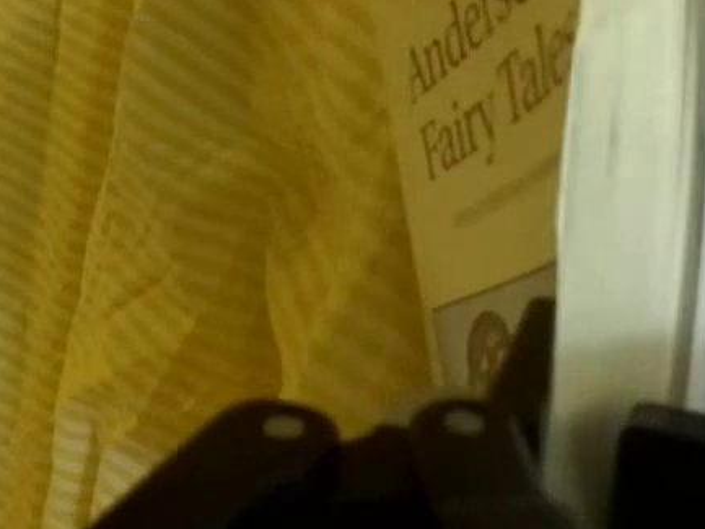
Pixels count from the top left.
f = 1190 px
The book at (635, 38) lies at a distance from the point at (547, 4) of about 1.3 inches.
From the viewpoint of this photo, the point at (10, 129) is 20.1 inches away.
The yellow striped blanket at (170, 118) is more remote from the camera than the book at (635, 38) by 8.9 inches.
Measured from the camera, the farther of the point at (551, 365) and the point at (476, 243) is the point at (476, 243).
